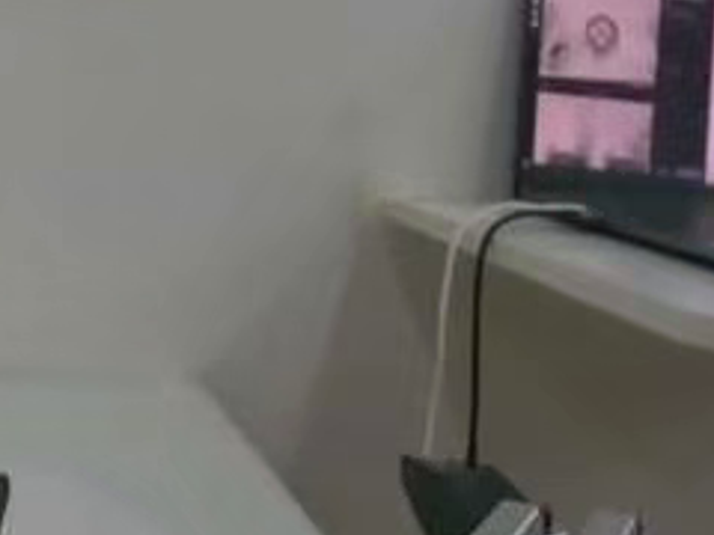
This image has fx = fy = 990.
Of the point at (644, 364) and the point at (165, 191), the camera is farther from the point at (644, 364).
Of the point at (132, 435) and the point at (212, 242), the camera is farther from the point at (212, 242).
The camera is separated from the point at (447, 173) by 82 cm.
